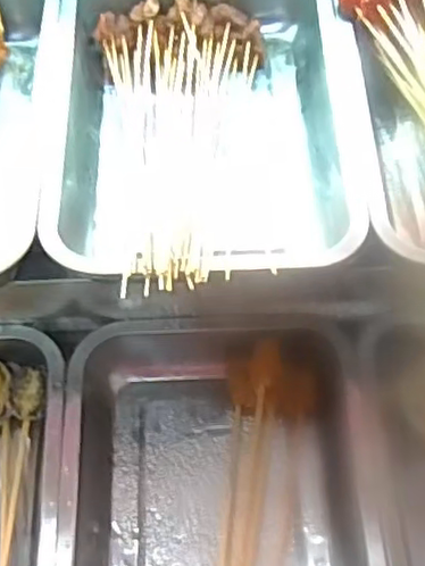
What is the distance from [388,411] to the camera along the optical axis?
0.530 metres

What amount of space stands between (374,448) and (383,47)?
307 millimetres

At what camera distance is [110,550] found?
1.628 feet

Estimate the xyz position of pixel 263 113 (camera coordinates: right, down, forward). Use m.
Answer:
(0.041, -0.130, 0.588)

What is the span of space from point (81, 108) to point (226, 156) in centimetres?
11.1

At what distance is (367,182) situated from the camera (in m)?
0.498

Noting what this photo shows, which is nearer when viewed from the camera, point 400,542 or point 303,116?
point 400,542

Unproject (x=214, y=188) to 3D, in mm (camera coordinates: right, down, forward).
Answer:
(2, -67, 542)

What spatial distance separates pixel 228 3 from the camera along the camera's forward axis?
2.077 ft

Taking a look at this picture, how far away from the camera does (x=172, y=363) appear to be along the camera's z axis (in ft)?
1.875

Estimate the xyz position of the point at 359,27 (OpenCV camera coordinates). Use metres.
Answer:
(0.115, -0.193, 0.583)

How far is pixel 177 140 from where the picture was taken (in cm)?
55.3

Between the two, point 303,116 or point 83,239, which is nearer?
point 83,239

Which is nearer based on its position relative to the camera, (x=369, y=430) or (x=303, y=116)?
(x=369, y=430)

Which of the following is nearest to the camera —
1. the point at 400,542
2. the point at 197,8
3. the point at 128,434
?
the point at 400,542

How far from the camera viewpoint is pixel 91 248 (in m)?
0.507

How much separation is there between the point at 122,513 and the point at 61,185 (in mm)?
234

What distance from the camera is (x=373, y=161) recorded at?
1.665ft

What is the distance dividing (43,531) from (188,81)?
351mm

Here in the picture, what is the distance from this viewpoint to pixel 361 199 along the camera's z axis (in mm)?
486

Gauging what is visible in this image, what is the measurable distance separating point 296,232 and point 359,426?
0.504 feet

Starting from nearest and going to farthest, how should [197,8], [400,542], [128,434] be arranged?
[400,542] → [128,434] → [197,8]

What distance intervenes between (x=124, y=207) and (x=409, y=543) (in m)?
0.321
